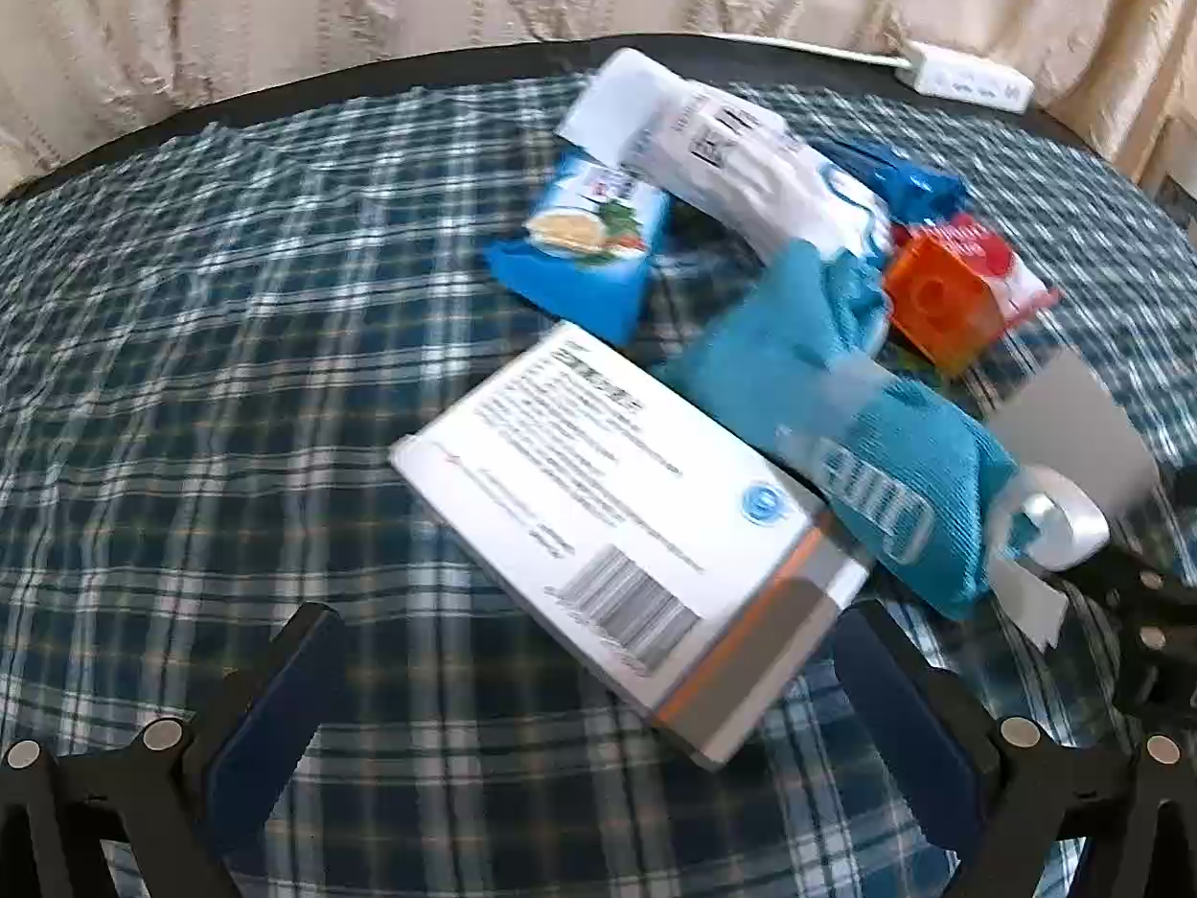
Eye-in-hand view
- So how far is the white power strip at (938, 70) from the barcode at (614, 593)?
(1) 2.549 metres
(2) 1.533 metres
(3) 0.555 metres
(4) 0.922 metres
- 3
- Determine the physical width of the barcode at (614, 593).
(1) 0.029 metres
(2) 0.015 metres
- 2
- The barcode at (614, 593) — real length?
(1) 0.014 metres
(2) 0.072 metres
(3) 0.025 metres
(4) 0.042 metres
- 3
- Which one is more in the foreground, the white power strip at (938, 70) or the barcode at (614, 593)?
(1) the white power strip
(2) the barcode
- 2
